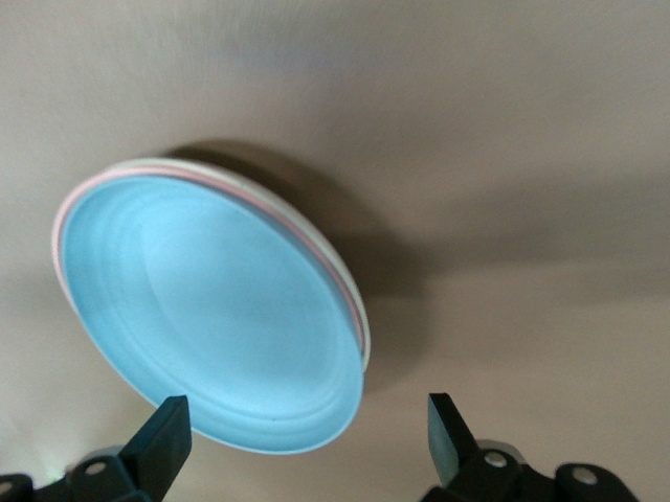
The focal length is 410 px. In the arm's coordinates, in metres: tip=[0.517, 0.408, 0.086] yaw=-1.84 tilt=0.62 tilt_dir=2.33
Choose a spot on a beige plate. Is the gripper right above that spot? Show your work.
Beige plate: pixel (352, 288)
Going straight down, the gripper lands at: (346, 323)
Gap right in the image: about 0.000 m
Gap up in the image: about 0.016 m
Image right, in the arm's axes = (cos(yaw), sin(yaw)) = (cos(-1.84), sin(-1.84)) = (-0.266, -0.964)
Image up, in the arm's axes = (-sin(yaw), cos(yaw)) = (0.964, -0.266)
Move = gap right * image right + gap up * image up = 0.000 * (-0.266, -0.964) + 0.016 * (0.964, -0.266) = (0.015, -0.004) m
Target = tip + move = (0.517, 0.408) + (0.015, -0.004) = (0.532, 0.404) m
Length of the move = sqrt(0.015^2 + (-0.004)^2) = 0.016 m
Lined up (within 0.02 m)? 0.016 < 0.02, so yes
